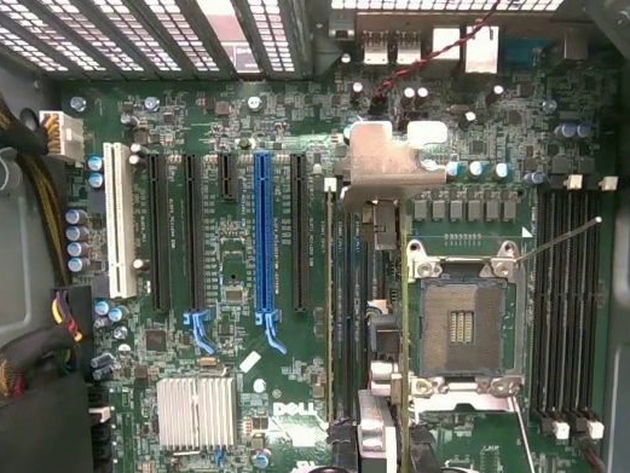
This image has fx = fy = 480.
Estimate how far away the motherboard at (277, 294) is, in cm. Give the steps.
Physical size ~ 30.6 cm
Opposite edges: (96, 307), (610, 272)
Apparent size = sqrt((610 - 96)**2 + (307 - 272)**2) = 515 px
Depth = focal length * physical size / apparent size = 480 * 30.6 / 515 = 28.5 cm
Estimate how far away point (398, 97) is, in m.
0.271
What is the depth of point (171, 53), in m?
0.235
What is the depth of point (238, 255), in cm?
28.0
